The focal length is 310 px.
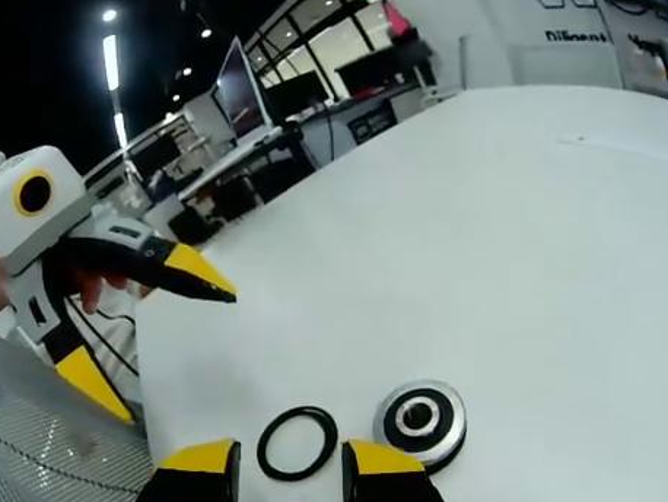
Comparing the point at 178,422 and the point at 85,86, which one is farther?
the point at 85,86

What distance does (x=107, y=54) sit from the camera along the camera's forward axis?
1651 mm

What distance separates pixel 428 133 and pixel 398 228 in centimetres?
35.6

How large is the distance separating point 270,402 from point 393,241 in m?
0.174

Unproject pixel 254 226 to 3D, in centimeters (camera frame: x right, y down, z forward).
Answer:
(-12.6, -4.0, 48.1)

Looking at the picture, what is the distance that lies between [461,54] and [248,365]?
208.6 cm

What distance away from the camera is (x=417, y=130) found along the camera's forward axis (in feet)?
1.995

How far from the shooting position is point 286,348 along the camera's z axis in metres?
0.215

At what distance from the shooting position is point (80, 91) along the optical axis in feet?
6.639

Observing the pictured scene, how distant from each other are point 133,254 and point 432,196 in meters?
0.290

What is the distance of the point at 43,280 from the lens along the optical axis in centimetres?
11.8

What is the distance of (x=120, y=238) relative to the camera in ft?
0.537

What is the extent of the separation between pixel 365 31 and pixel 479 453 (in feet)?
11.151

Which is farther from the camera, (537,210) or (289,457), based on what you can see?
(537,210)

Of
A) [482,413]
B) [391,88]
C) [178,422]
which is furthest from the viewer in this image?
[391,88]

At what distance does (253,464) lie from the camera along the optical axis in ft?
0.454

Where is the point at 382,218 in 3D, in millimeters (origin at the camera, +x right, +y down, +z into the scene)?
(53, -35, 327)

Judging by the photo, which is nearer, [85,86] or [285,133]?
[285,133]

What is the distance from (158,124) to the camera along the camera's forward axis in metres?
3.513

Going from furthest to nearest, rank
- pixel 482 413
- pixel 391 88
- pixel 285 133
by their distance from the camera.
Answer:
pixel 391 88, pixel 285 133, pixel 482 413

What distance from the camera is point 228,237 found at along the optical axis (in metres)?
0.500

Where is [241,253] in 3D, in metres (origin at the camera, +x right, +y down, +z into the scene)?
(-0.127, 0.002, 0.411)
